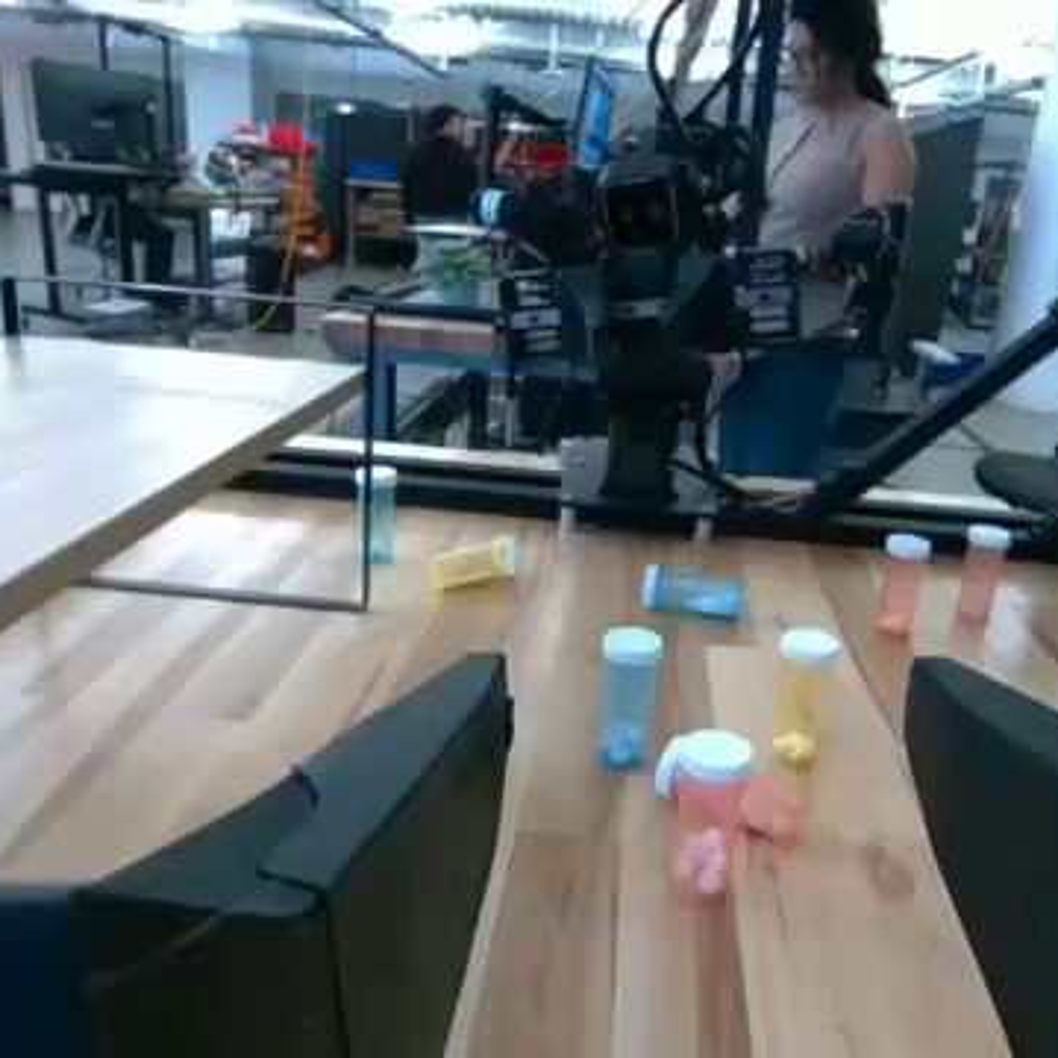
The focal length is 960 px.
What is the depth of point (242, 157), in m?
4.064
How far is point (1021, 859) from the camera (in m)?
0.082
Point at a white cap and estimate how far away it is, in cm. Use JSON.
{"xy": [909, 545], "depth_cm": 60.3}
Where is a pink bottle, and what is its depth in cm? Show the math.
Location: (988, 542)
Edge pixels: (976, 619), (990, 527)
Size in pixels = sqrt((990 - 976)^2 + (619 - 527)^2) = 93 px
Real size ≈ 6.3 cm
Depth = focal length * real size / size in pixels = 960 * 6.3 / 93 = 65.0 cm
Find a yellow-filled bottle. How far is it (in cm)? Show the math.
Location: (477, 562)
Edge pixels: (426, 574), (515, 555)
Size in pixels = sqrt((515 - 426)^2 + (574 - 555)^2) = 91 px
Real size ≈ 5.9 cm
Depth = focal length * real size / size in pixels = 960 * 5.9 / 91 = 62.2 cm
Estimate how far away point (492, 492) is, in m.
0.757
